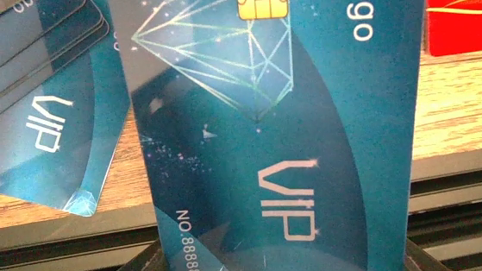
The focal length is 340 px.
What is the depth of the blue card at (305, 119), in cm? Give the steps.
Actual span ≈ 5.4 cm
Opposite edges: (136, 119), (414, 119)
Span in the image = 414 − 136 = 278 px
Depth = focal length × actual span / span in the image = 340 × 5.4 / 278 = 6.6 cm
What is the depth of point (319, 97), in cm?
6.4
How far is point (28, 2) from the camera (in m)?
0.107
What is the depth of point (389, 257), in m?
0.075
